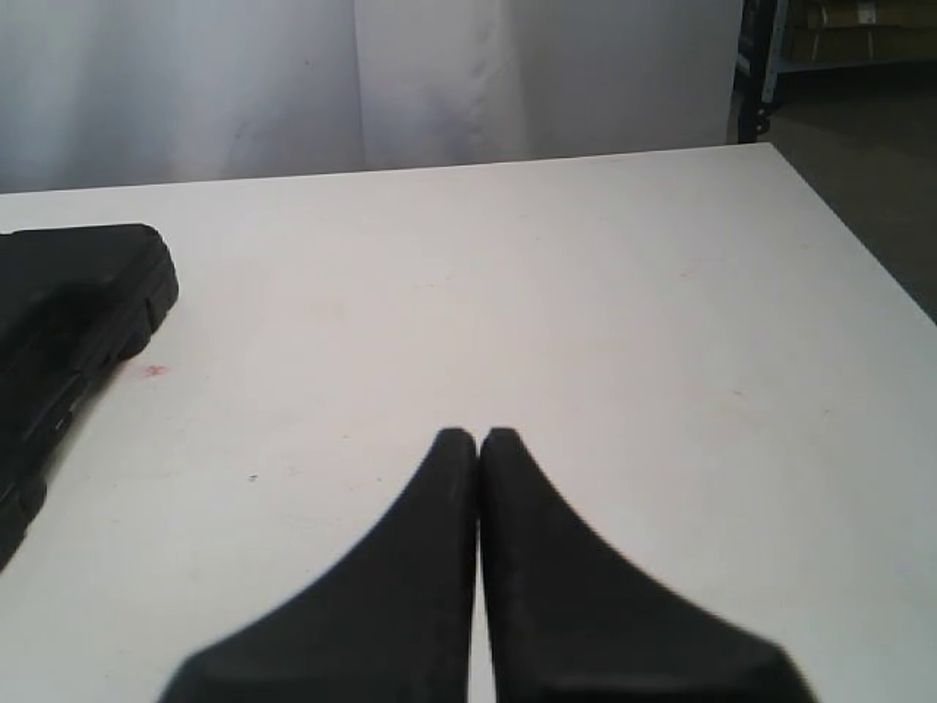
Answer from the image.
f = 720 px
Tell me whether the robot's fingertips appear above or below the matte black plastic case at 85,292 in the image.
Below.
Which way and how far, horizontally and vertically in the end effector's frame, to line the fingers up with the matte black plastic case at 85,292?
225 mm left, 61 mm down.
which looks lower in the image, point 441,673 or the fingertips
Point 441,673.
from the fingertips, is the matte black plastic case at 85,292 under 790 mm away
Yes.
